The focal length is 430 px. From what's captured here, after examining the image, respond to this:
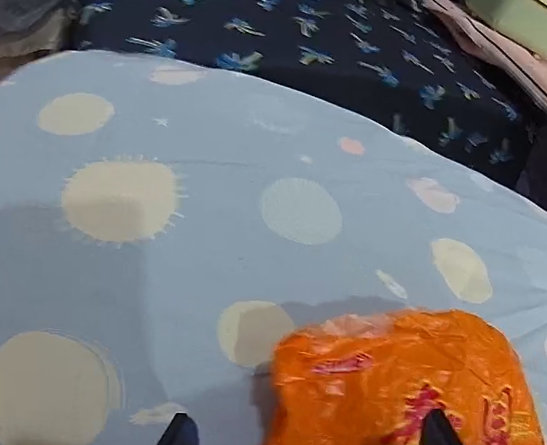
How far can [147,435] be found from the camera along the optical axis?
0.136 meters

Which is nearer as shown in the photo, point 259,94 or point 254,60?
point 259,94

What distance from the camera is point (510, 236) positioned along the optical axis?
283 mm

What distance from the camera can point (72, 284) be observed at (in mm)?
170

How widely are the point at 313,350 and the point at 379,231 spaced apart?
11.4 cm

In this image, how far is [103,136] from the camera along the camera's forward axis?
0.787ft

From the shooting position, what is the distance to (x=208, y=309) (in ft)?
0.587

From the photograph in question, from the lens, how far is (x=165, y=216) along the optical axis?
0.209 m

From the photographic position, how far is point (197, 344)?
0.547 ft

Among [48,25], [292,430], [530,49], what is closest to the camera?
[292,430]

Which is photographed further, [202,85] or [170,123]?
[202,85]

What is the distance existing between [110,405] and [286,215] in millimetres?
131

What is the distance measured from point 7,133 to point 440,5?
0.824 m

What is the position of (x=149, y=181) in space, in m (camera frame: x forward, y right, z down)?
(0.223, -0.067, -0.024)

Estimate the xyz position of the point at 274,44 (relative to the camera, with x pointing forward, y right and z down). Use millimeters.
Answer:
(449, -1, -200)

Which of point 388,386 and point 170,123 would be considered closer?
point 388,386

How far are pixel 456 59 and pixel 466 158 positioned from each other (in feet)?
0.630

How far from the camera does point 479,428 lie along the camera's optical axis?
0.410ft

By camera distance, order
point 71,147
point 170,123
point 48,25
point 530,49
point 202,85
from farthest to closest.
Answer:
point 530,49 → point 48,25 → point 202,85 → point 170,123 → point 71,147

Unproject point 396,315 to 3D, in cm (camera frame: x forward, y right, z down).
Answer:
(15.5, 4.7, 3.5)

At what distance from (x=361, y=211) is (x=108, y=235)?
0.458ft

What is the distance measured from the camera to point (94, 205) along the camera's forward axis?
203 millimetres

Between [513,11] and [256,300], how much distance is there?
76.6 centimetres
